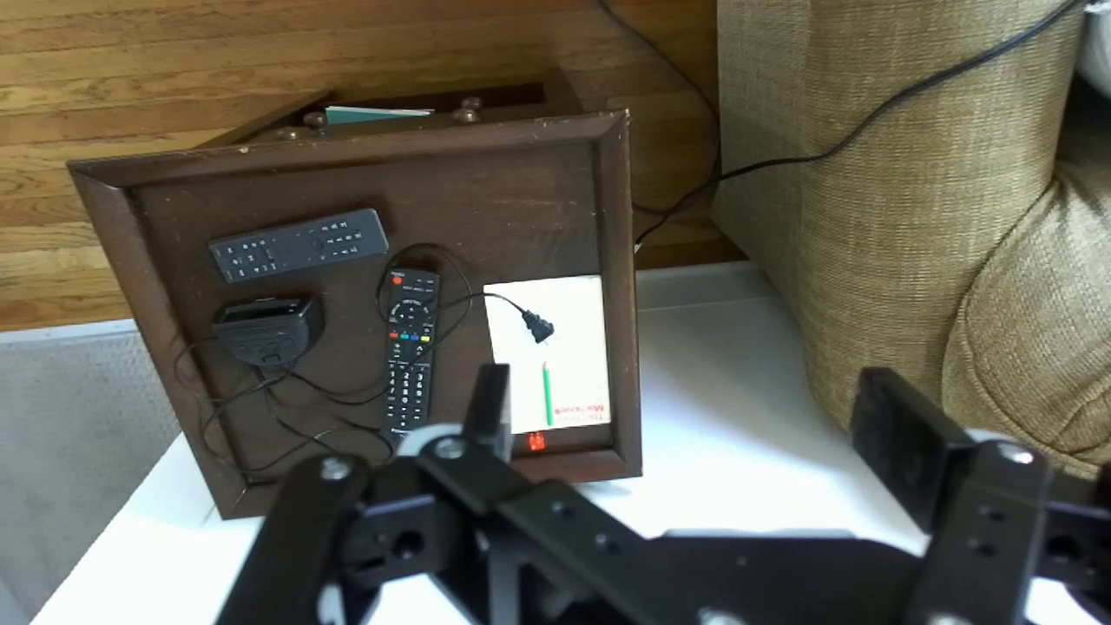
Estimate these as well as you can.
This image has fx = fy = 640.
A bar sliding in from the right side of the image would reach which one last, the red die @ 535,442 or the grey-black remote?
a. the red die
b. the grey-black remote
b. the grey-black remote

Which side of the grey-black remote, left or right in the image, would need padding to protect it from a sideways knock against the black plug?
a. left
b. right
b. right

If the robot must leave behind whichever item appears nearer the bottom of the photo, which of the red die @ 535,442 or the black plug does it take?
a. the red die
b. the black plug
b. the black plug

